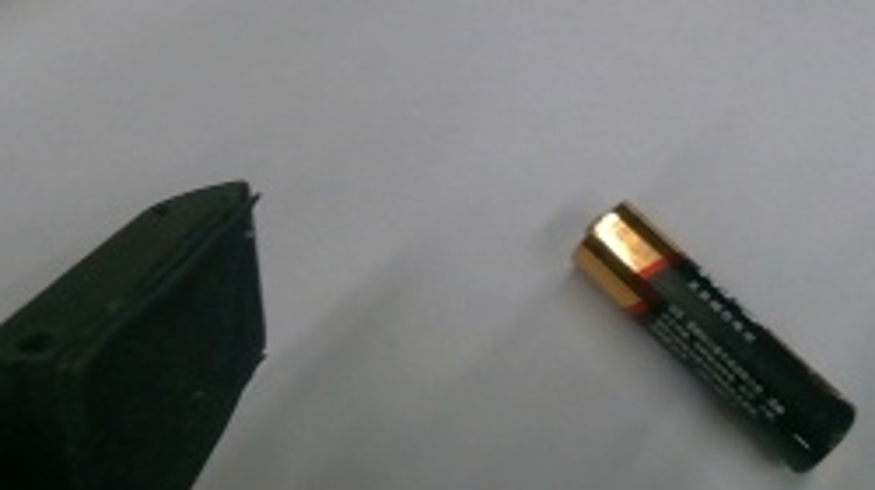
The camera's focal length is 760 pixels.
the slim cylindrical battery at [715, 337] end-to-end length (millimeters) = 50
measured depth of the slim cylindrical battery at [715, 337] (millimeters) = 121
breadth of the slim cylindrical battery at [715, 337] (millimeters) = 13
